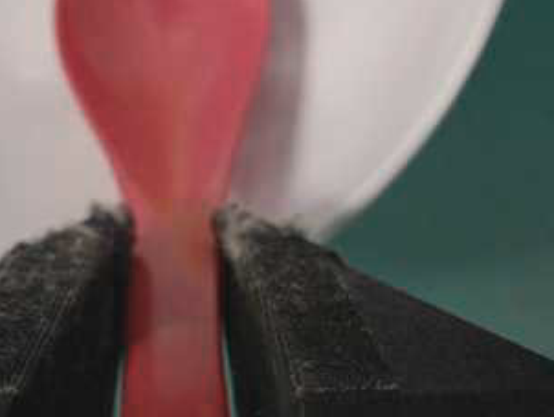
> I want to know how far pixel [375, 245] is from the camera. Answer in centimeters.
Roughly 24cm.
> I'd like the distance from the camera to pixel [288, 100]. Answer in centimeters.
Roughly 19cm.
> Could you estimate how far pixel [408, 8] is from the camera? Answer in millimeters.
Roughly 181mm.
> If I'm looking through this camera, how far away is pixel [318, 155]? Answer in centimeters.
Roughly 18cm.
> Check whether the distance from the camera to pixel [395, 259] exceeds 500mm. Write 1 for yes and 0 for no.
0
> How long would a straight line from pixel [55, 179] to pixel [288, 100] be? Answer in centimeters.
Roughly 4cm.
